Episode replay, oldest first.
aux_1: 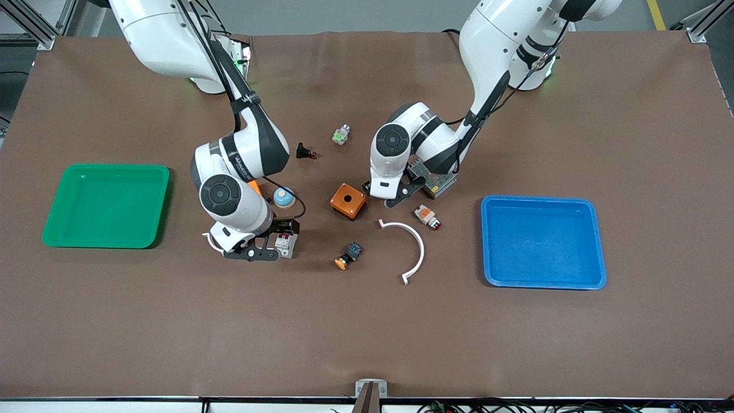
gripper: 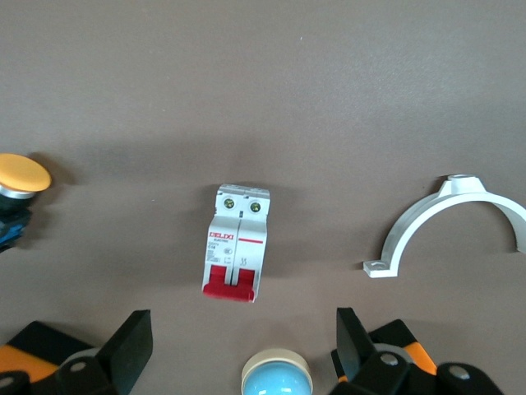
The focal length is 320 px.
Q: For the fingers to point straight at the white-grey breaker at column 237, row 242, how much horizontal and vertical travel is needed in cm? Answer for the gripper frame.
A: Left by 0.6 cm, up by 2.9 cm
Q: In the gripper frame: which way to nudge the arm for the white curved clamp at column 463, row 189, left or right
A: Right
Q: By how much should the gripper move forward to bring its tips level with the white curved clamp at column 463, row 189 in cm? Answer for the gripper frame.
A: Approximately 8.1 cm
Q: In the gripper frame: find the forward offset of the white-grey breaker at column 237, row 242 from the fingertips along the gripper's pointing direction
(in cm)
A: Approximately 3.6 cm
